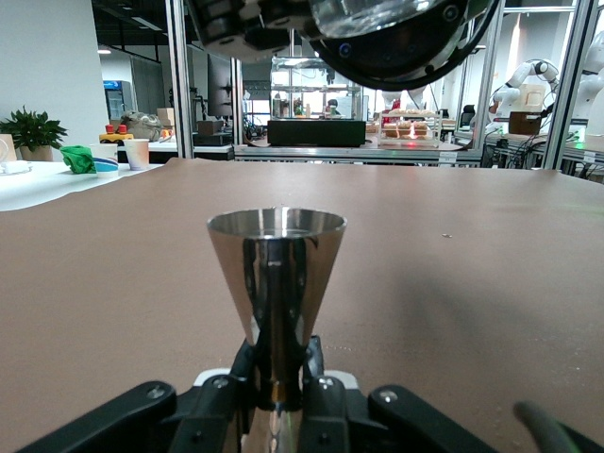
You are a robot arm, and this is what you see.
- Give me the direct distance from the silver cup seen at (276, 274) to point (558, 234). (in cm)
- 54.9 centimetres
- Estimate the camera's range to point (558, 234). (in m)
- 0.512 metres
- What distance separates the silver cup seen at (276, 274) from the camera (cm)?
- 10.2 centimetres
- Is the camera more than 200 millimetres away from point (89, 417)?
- no
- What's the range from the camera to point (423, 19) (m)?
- 0.221 metres
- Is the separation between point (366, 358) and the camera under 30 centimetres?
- yes
